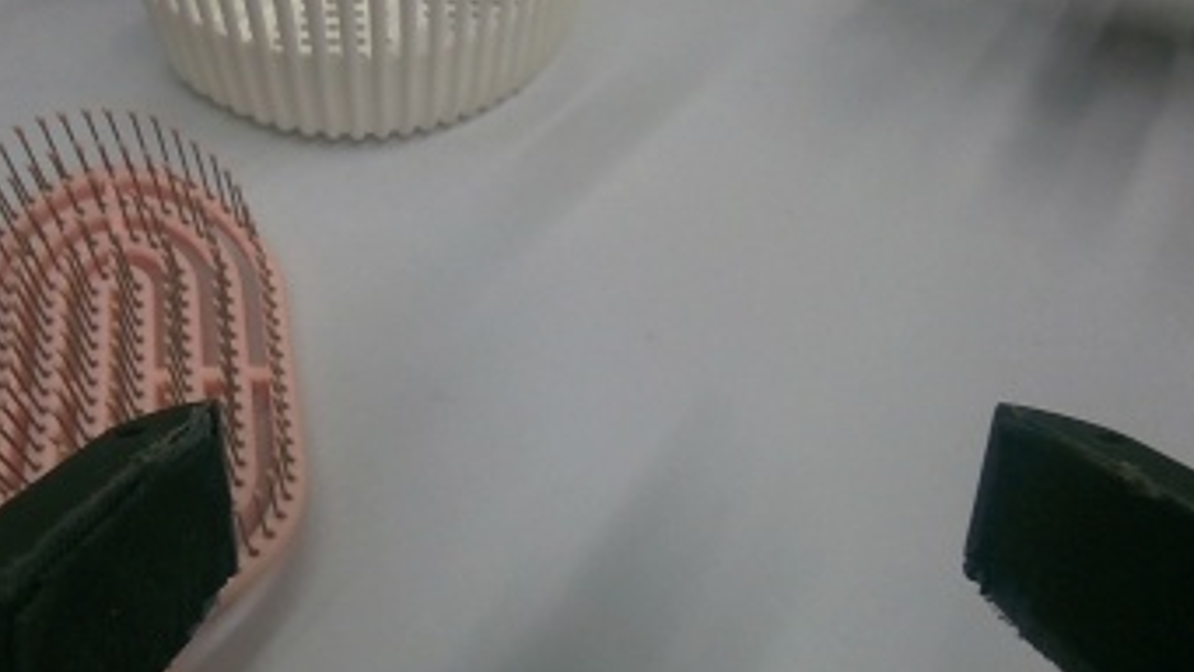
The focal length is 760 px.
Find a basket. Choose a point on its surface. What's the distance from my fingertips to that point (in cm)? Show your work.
Where the fingertips would meet: at (597, 428), depth: about 11.4 cm
Basket: at (351, 26), depth: about 19.4 cm
Ahead = object depth - fingertip depth = 19.4 - 11.4 = 8.0 cm
Right of the fingertips: about -5.6 cm
Down from the fingertips: about -9.8 cm
Total distance = sqrt(ahead^2 + right^2 + down^2) = sqrt(8.0^2 + (-5.6)^2 + (-9.8)^2) = 13.8 cm
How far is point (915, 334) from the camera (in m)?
0.219
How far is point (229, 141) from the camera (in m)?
0.227
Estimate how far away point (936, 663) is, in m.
0.166
